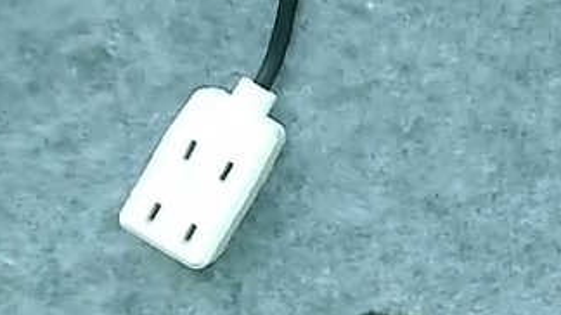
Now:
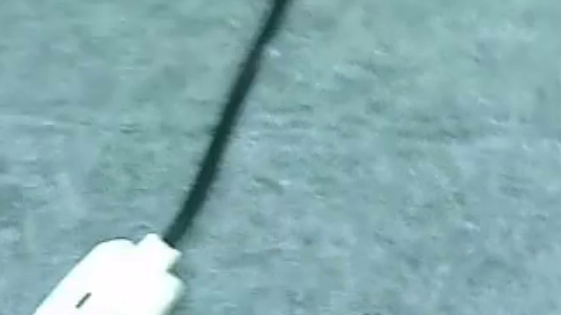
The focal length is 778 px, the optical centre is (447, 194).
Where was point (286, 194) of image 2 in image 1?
[374, 19]
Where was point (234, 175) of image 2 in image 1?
[317, 6]
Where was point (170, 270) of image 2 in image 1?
[269, 115]
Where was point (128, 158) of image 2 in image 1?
[205, 3]
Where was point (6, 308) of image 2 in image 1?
[115, 173]
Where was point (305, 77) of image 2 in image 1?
out of view
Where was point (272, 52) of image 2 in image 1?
out of view
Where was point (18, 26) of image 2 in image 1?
out of view
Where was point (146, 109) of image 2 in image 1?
out of view
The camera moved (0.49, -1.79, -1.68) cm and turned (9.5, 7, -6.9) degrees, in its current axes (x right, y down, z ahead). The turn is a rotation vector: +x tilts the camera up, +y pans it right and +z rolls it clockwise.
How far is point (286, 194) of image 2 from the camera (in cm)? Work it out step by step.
Same point in image 1: (374, 19)
Lens distortion: small
With the camera's turn undone = (374, 19) rotated by (-9.5, -7, 6.9) degrees = (293, 136)
Disparity in y = 136 - 194 = -58 px
Pixels from centre = 136 - 194 = -58 px
Depth = (focal length · move down - pixels from centre · move ahead) / disparity = (778 · (-1.79) - (-58) · (-1.68)) / (-58) = (-1392.62 - 97.44) / (-58) = -1490.06 / (-58) = 25.7 cm
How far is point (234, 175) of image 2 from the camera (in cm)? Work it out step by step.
Same point in image 1: (317, 6)
Lens distortion: small
With the camera's turn undone = (317, 6) rotated by (-9.5, -7, 6.9) degrees = (238, 115)
Disparity in y = 115 - 175 = -60 px
Pixels from centre = 115 - 194 = -79 px
Depth = (focal length · move down - pixels from centre · move ahead) / disparity = (778 · (-1.79) - (-79) · (-1.68)) / (-60) = (-1392.62 - 132.72) / (-60) = -1525.34 / (-60) = 25.4 cm
